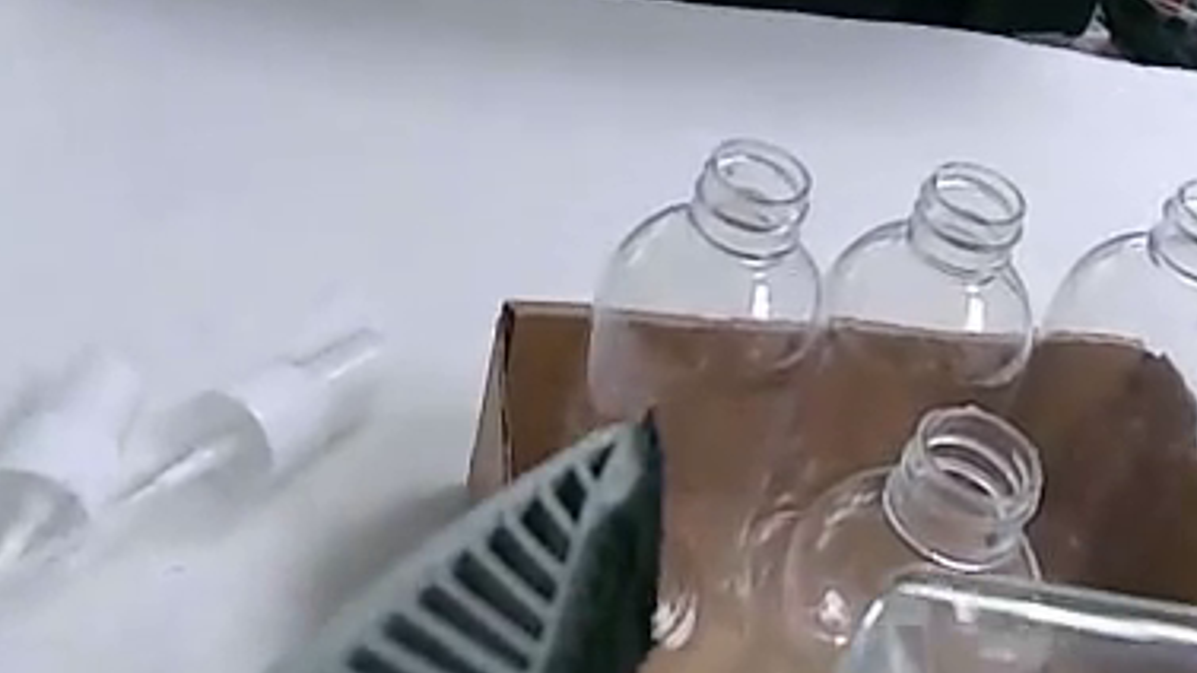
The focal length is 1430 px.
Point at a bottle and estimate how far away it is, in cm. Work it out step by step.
Position in the image: (706, 309)
Endpoints: (590, 352), (788, 418)
Span in the image = √((788 - 590)² + (418 - 352)²) = 209 px
Actual span ≈ 4.1 cm
Depth = focal length · actual span / span in the image = 1430 · 4.1 / 209 = 28.1 cm
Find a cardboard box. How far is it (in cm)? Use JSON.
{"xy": [1144, 506], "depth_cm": 31.2}
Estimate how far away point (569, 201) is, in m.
0.410
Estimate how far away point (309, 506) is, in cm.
30.1
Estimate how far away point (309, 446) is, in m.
0.310
